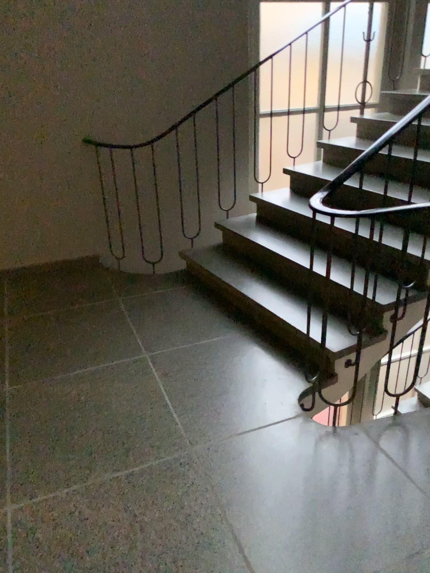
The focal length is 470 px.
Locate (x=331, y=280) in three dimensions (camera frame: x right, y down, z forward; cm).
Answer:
(57, 0, 232)

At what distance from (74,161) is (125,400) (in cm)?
191

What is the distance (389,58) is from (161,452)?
3944 millimetres

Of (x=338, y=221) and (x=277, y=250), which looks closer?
(x=338, y=221)

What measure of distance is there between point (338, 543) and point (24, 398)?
1466mm

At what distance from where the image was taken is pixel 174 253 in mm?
3545

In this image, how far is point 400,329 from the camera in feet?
6.13

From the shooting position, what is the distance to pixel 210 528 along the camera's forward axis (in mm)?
1540

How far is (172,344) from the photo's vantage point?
2566 mm

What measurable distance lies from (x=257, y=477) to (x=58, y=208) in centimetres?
245

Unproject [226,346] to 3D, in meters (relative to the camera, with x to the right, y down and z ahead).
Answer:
(0.06, 0.36, 2.53)

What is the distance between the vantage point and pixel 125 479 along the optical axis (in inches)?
68.3

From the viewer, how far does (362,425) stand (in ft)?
6.41

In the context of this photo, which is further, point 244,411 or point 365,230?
point 365,230

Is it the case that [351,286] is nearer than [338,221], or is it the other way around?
[351,286]

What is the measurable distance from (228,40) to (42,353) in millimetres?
2575

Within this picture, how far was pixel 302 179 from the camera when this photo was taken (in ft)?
11.3

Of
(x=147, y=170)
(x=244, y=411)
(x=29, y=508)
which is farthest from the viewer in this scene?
(x=147, y=170)

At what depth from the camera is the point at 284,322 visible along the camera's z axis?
2.44m

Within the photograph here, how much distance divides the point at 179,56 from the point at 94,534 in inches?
119

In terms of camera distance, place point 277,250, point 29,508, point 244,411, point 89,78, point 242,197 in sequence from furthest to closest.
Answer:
point 242,197
point 89,78
point 277,250
point 244,411
point 29,508

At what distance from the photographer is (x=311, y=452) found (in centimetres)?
183

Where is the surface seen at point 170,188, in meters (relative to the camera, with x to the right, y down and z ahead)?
(-0.34, -0.71, 3.67)
